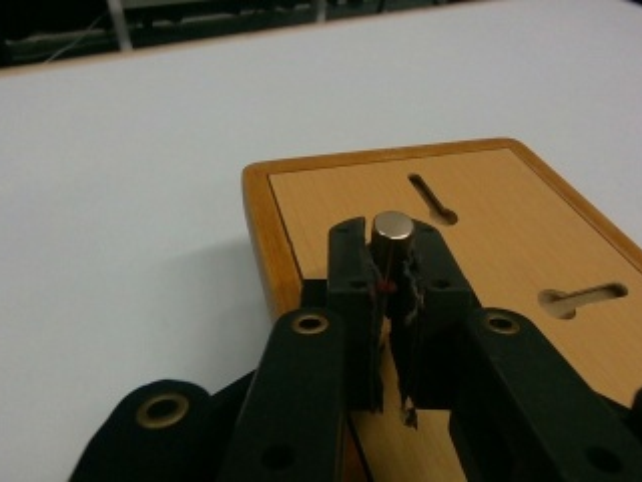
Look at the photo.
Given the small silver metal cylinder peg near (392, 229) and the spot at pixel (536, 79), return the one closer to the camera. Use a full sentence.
In the comparison between the small silver metal cylinder peg near (392, 229) and the spot at pixel (536, 79), the closer to the camera is the small silver metal cylinder peg near (392, 229).
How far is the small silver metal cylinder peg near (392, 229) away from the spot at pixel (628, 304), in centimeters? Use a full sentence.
The vector from the small silver metal cylinder peg near (392, 229) to the spot at pixel (628, 304) has a length of 6.8 centimeters.
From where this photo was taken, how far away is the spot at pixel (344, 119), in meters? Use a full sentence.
The distance from the camera to the spot at pixel (344, 119) is 0.298 meters.
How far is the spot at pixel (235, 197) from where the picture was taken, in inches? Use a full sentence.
The spot at pixel (235, 197) lies at roughly 9.2 inches from the camera.
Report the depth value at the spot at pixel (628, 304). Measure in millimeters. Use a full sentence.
The camera is separated from the spot at pixel (628, 304) by 106 millimeters.
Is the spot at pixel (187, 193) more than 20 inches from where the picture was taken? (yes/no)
No
